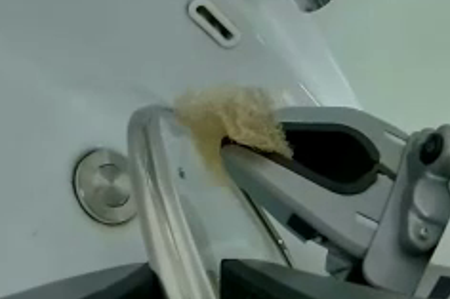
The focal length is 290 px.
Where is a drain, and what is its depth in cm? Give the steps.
Location: (103, 172)
Edge pixels: (96, 149), (109, 224)
Size in pixels = √((109 − 96)² + (224 − 149)²) = 76 px
Actual size ≈ 6.1 cm
Depth = focal length × actual size / size in pixels = 290 × 6.1 / 76 = 23.3 cm
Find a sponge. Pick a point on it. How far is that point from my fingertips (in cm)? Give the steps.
Where the fingertips would meet: pixel (210, 255), depth ≈ 11.0 cm
Sponge: pixel (239, 113), depth ≈ 16.4 cm
Ahead = object depth − fingertip depth = 16.4 − 11.0 = 5.4 cm
Right of the fingertips ≈ 2.0 cm
Down from the fingertips ≈ -6.0 cm
Distance = √(ahead² + right² + down²) = √(5.4² + 2.0² + (-6.0)²) = 8.3 cm
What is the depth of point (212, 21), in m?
0.220
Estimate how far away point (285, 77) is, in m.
0.276
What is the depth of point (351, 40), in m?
0.533
